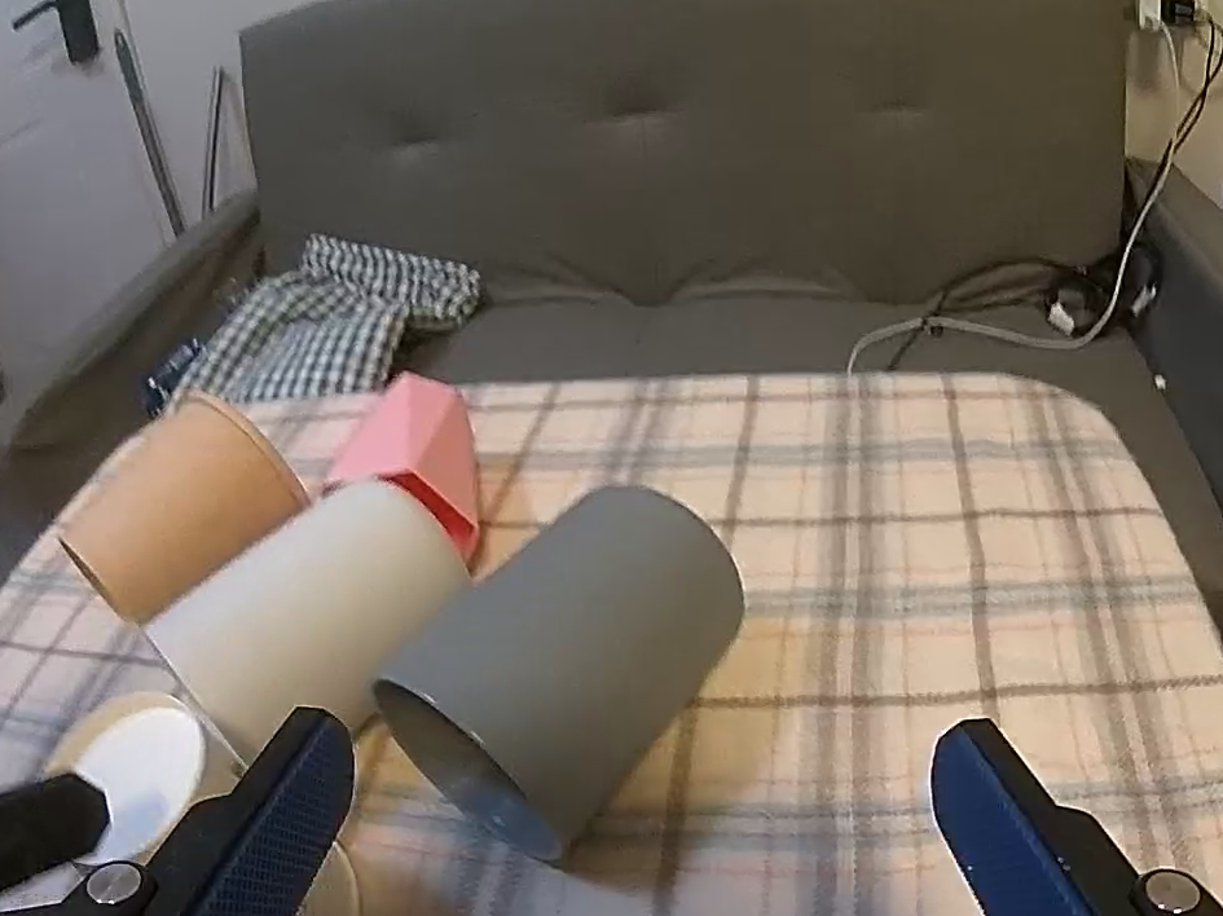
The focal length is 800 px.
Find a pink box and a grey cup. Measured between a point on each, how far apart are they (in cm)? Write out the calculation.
Pink box: at (412, 440), depth ~ 29.5 cm
Grey cup: at (533, 691), depth ~ 19.1 cm
Offset in the image plane ~ 9.3 cm
Depth offset = 29.5 - 19.1 = 10.4 cm
Straight-line distance = sqrt(offset in the image plane**2 + depth offset**2) = sqrt(9.3**2 + 10.4**2) = 14.0 cm
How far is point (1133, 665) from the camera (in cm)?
24.2
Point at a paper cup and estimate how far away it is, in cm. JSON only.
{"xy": [203, 487], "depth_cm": 27.4}
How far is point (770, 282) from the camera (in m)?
0.919
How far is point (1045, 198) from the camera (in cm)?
79.2
